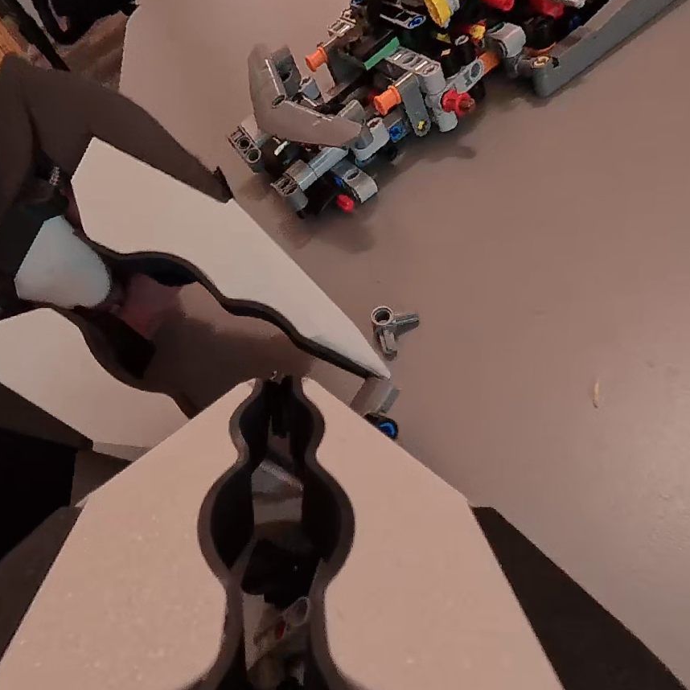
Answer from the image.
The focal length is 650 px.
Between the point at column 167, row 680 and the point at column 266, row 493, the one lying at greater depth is the point at column 266, row 493.
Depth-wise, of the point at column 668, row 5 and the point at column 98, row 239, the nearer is the point at column 98, row 239.
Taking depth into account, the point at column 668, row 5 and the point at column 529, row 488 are 19.9cm apart.
